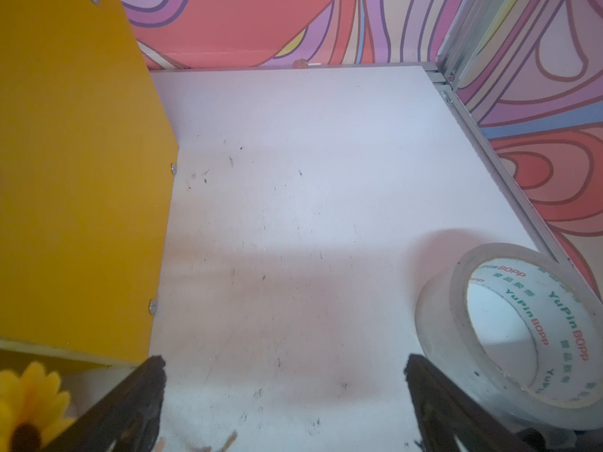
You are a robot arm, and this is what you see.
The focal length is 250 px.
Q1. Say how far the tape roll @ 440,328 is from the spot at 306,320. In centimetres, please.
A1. 9.1

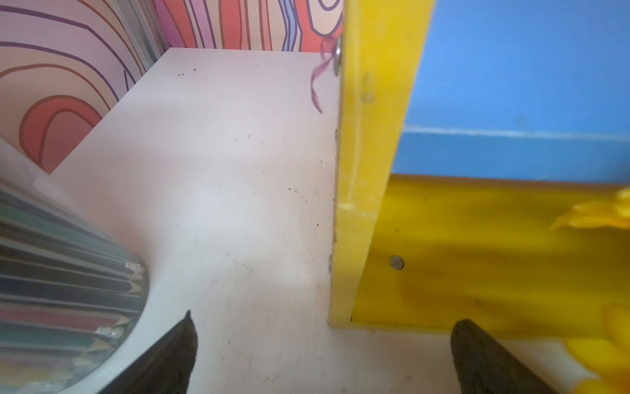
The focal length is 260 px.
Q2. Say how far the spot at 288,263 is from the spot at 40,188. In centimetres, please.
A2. 13.3

